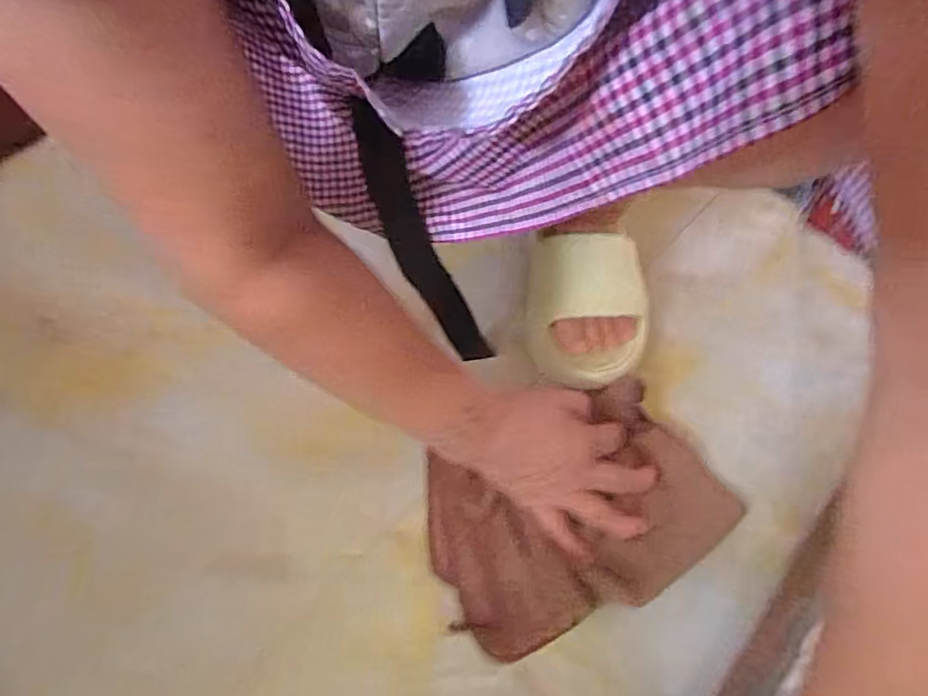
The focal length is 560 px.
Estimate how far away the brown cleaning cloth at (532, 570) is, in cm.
43.4
